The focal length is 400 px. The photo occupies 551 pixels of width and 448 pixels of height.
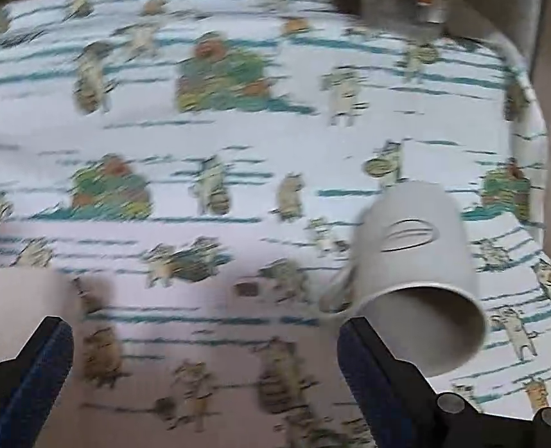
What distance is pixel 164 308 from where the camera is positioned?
9.64 inches

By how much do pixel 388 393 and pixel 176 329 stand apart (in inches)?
6.97

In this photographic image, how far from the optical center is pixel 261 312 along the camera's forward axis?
251mm

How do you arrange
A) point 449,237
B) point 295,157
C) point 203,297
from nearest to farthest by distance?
point 449,237, point 203,297, point 295,157

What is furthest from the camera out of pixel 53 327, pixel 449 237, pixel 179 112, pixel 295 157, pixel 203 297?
pixel 295 157

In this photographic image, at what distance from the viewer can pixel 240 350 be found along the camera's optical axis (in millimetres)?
226

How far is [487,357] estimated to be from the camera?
0.771ft

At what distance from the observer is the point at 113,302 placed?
24.3 cm

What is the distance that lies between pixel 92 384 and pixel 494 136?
0.40m

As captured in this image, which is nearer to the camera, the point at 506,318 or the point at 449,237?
the point at 449,237

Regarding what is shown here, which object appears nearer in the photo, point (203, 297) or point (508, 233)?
point (203, 297)

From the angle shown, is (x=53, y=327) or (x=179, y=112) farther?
(x=179, y=112)

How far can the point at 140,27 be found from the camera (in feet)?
0.83

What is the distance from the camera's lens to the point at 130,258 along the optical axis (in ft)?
0.91

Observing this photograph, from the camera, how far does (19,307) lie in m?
0.16

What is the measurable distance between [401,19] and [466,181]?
17.0 cm

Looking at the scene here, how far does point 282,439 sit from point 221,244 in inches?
6.19

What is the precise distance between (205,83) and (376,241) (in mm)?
167

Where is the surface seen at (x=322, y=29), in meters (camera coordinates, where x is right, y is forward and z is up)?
(0.040, 0.274, 0.146)

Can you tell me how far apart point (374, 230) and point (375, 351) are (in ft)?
0.49

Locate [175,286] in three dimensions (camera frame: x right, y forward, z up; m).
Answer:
(-0.067, 0.261, -0.043)

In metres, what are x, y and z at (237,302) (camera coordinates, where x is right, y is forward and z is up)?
(-0.024, 0.255, -0.051)

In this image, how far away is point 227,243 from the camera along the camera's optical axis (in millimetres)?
299
